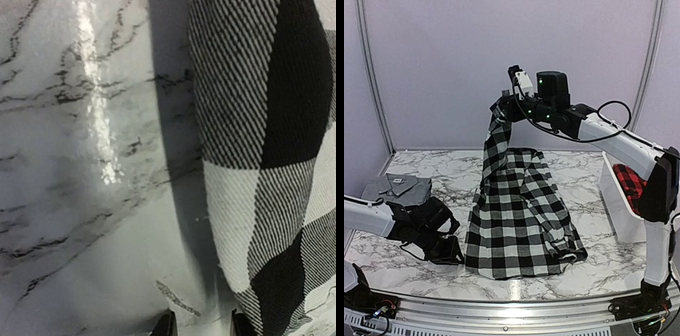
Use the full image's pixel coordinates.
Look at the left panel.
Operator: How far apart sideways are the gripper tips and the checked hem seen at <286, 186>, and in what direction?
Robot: right: 22 millimetres
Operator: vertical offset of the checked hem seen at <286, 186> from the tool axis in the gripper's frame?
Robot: up: 56 millimetres
